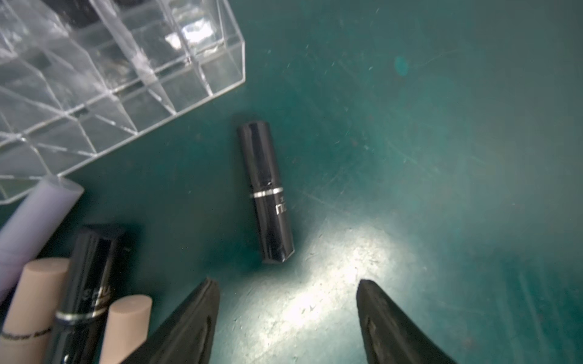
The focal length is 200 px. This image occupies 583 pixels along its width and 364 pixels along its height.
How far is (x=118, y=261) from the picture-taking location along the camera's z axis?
11.0cm

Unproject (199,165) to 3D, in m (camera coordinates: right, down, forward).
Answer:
(-0.054, -0.006, 0.124)

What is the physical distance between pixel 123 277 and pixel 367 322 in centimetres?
13.0

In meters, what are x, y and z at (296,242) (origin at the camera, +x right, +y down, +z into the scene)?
(0.005, 0.040, 0.132)

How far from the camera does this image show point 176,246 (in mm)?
120

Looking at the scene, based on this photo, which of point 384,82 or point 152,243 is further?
point 384,82

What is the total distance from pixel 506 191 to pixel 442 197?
0.060 m

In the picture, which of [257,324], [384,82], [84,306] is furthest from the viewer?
[384,82]

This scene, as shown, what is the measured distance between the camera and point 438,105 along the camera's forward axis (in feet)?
0.507

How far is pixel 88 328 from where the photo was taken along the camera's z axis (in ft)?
0.326

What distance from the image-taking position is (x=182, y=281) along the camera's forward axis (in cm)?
12.0

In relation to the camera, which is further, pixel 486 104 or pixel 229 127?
pixel 486 104

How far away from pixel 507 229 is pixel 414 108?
118mm

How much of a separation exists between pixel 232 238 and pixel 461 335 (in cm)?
17.9

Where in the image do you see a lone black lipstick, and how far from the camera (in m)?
[265,192], 0.115 m

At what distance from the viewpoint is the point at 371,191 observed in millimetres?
143

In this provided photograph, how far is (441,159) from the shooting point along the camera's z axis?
15.3 centimetres

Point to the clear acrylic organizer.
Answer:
(221, 75)

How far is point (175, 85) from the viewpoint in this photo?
0.123 meters
